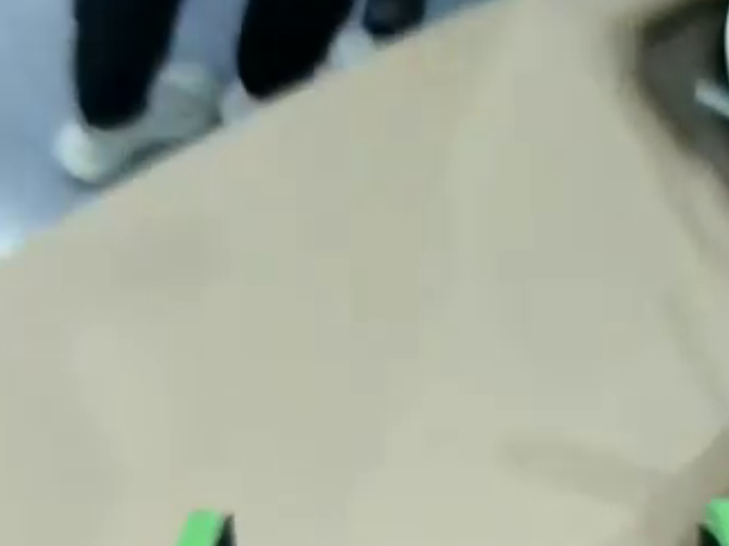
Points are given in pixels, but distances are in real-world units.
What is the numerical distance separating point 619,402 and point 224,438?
231mm

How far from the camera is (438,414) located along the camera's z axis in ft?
1.451

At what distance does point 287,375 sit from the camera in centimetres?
42.9

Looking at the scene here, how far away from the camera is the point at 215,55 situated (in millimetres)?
1330

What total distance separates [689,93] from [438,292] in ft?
0.772

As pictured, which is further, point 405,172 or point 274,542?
point 405,172

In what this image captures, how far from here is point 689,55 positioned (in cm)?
54.5

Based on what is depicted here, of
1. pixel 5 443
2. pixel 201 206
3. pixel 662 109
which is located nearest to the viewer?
pixel 5 443

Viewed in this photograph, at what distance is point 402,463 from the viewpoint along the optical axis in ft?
1.410

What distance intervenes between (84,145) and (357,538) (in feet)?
3.095

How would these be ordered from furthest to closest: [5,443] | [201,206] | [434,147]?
[434,147], [201,206], [5,443]

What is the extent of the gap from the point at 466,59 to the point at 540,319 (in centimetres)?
17.3

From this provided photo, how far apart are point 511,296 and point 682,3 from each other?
0.279m

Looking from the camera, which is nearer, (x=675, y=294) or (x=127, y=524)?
(x=127, y=524)

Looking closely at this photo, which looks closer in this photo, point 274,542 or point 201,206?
point 274,542

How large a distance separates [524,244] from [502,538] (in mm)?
173

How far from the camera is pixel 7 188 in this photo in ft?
3.951

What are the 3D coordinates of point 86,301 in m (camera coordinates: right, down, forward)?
(-0.147, 0.014, 0.416)

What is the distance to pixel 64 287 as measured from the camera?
415mm

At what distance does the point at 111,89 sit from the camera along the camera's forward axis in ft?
3.591

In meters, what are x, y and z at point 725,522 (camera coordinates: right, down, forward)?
(0.057, 0.040, 0.118)

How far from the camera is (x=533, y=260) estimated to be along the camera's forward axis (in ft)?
1.579

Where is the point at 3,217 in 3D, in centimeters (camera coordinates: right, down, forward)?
(-56.3, -8.8, 119.2)
